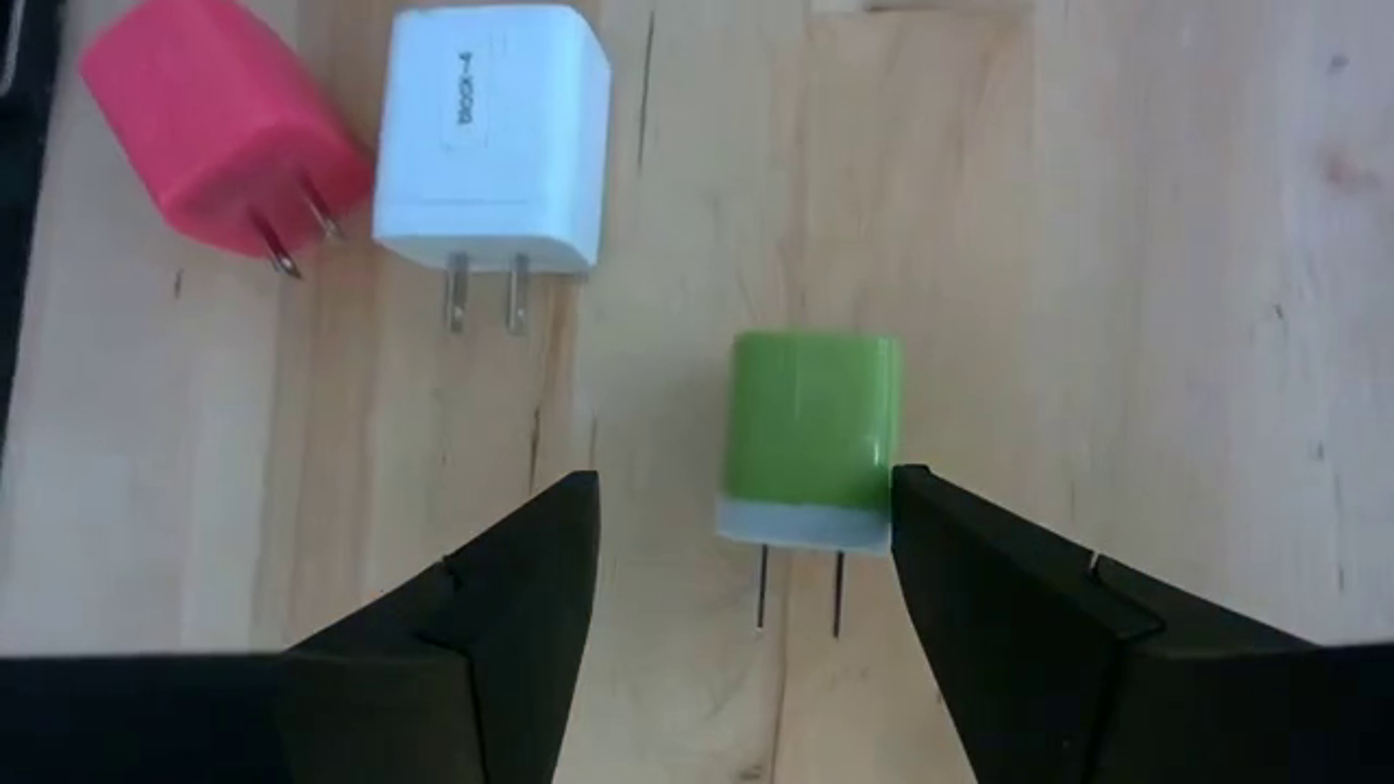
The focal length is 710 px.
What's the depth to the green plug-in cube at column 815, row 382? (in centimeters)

12.3 centimeters

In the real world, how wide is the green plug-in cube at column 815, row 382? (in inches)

1.1 inches

